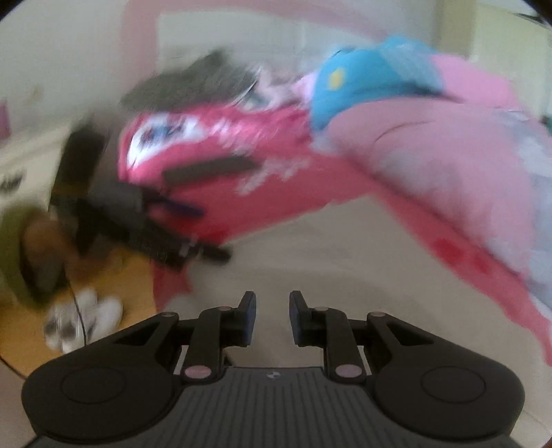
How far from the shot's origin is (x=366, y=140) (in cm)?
42.9

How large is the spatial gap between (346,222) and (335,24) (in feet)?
4.21

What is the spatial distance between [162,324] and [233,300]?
0.13 m

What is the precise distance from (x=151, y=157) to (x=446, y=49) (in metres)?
2.34

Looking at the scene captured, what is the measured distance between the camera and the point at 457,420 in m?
0.03

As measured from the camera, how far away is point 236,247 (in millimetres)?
252

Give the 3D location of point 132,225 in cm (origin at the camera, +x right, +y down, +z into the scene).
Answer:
(-11.0, -1.0, 18.0)

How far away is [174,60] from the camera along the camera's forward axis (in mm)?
768

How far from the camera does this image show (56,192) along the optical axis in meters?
0.16

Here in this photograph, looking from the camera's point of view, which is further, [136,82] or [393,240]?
[136,82]

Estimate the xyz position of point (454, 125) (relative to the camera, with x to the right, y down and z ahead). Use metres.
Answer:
(0.320, -0.197, 0.340)

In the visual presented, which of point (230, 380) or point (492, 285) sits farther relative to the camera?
point (492, 285)

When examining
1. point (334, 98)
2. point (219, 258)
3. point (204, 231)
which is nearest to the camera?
point (219, 258)

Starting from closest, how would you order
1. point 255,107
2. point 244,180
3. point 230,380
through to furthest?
1. point 230,380
2. point 244,180
3. point 255,107

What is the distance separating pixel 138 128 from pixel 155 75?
11.68 inches

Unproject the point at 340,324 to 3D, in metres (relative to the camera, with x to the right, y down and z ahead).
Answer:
(0.023, 0.030, 0.083)

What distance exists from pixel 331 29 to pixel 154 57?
0.85 meters

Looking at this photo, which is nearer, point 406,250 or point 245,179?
point 406,250

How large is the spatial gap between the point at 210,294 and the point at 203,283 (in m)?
0.01

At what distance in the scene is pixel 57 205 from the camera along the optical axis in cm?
16.0

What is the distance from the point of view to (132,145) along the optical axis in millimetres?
528

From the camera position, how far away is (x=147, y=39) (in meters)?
0.68

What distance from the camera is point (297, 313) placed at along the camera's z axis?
3.96 inches
